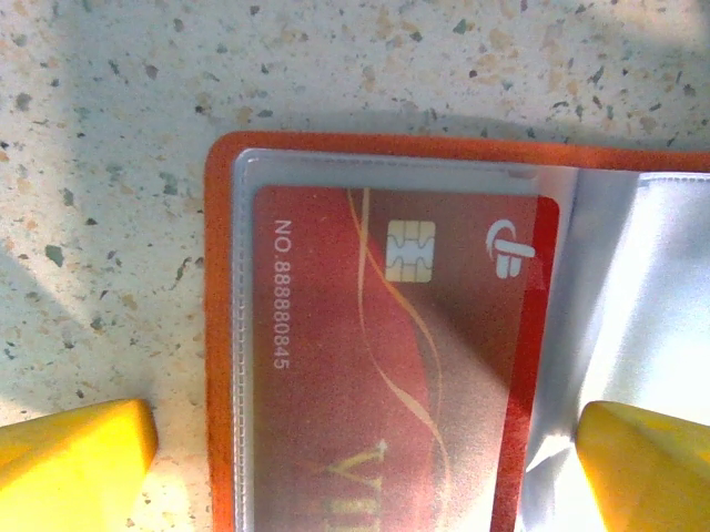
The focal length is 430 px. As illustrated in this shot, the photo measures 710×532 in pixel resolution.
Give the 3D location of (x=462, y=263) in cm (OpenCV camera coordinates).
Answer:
(2.1, 0.0, 8.4)

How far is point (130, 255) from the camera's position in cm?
8.6

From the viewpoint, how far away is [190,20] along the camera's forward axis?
78mm

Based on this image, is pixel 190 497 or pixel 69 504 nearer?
pixel 69 504

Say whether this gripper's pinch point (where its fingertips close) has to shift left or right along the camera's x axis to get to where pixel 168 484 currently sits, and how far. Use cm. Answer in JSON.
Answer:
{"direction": "left", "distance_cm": 4.3}

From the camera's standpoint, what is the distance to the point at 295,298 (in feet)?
0.276

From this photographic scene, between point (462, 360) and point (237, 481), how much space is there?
0.055 metres

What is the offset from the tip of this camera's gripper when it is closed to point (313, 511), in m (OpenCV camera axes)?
(-0.010, 0.020, 0.001)

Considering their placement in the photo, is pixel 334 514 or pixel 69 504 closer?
pixel 69 504

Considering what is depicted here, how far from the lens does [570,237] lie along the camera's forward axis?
83mm

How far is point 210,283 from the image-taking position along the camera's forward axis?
0.086 m

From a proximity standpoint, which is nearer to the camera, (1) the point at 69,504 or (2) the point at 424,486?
(1) the point at 69,504

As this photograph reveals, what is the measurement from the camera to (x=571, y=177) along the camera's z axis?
0.275 feet

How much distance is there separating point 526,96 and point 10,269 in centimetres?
10.8

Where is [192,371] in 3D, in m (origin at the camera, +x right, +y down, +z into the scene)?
(-0.035, 0.023, 0.092)

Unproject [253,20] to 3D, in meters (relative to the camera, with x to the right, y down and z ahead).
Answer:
(-0.019, -0.045, 0.079)

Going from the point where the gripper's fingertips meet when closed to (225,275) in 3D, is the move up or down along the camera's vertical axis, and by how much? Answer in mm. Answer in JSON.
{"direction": "up", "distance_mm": 32}

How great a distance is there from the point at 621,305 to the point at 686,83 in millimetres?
46

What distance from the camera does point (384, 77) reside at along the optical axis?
0.270 feet

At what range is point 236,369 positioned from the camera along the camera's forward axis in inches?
3.44

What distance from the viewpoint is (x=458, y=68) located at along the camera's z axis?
0.271ft

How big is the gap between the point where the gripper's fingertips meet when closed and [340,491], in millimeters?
16

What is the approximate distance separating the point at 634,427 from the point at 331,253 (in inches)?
2.47

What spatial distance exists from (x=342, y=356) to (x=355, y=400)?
1.0 centimetres
